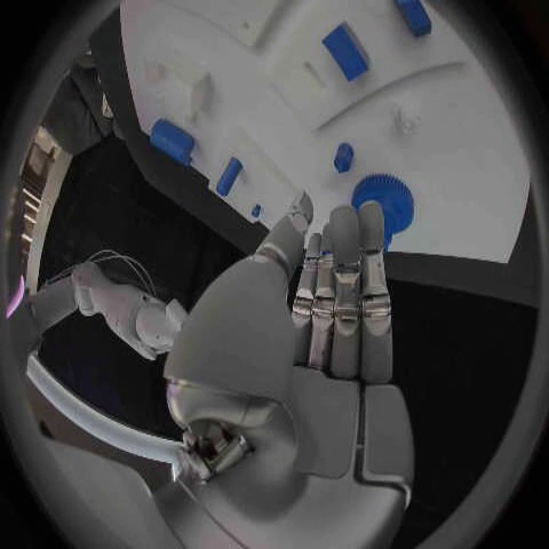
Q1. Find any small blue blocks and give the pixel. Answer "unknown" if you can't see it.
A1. (172, 142)

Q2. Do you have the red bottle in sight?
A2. No.

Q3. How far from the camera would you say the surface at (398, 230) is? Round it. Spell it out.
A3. Five inches.

